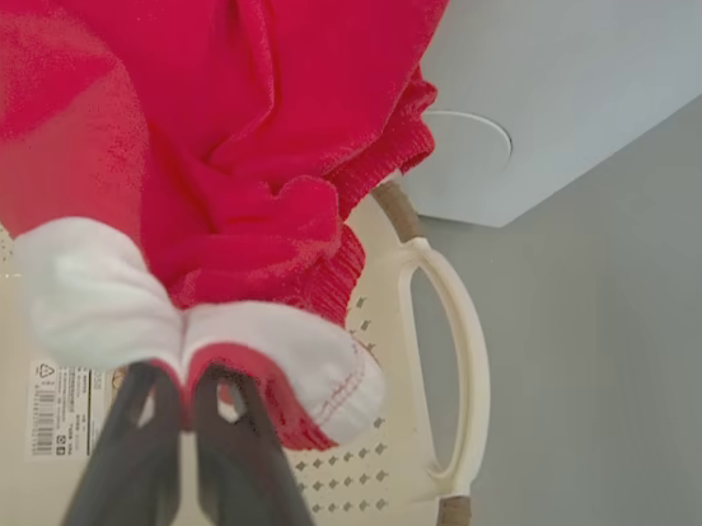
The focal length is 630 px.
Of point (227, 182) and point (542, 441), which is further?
point (542, 441)

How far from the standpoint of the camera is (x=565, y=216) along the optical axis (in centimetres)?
53.3

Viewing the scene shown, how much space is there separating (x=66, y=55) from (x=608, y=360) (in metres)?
0.46

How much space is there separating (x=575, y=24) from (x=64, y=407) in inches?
12.10

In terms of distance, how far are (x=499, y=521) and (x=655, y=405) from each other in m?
0.16

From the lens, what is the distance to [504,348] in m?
0.46

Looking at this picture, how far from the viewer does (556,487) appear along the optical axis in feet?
1.42

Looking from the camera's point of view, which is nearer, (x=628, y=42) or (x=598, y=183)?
(x=628, y=42)

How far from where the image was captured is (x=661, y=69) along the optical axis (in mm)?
320

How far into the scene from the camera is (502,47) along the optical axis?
0.958 ft

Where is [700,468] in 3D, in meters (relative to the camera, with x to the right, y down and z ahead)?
(0.234, 0.141, 0.488)

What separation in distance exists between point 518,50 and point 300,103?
16.3cm

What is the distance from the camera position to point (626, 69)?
1.044 feet

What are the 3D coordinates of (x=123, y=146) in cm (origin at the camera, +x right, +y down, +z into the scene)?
(-4.5, -2.3, 11.7)

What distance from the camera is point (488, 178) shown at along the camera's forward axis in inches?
16.09

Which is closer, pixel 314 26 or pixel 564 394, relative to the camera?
pixel 314 26

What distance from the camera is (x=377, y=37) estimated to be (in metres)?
0.17
